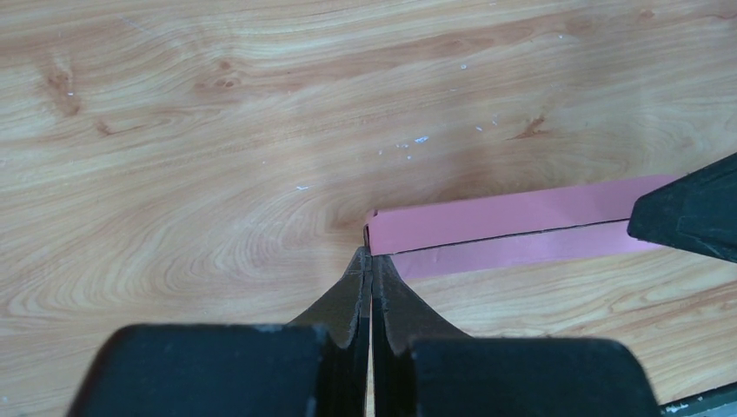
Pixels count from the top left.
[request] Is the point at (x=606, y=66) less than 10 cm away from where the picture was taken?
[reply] no
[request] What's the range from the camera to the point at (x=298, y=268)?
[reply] 22.7 cm
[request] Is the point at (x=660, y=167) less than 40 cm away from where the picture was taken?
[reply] yes
